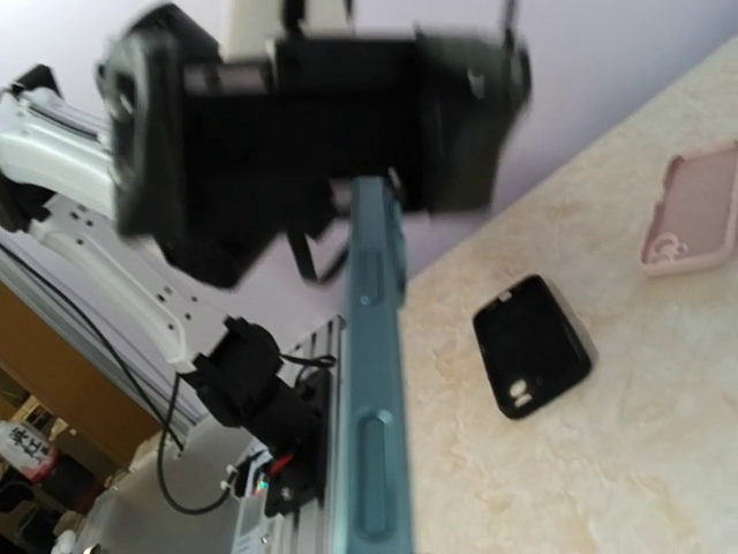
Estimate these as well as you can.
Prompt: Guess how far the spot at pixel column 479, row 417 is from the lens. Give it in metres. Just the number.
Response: 0.449

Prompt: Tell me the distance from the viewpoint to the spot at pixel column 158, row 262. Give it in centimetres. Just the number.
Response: 50.5

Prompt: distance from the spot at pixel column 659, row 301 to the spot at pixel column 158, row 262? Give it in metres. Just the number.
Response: 0.411

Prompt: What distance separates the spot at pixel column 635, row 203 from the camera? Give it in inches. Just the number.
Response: 20.1

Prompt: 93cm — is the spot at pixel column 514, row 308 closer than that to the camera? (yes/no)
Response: yes

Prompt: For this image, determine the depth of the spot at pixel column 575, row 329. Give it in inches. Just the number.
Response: 17.5

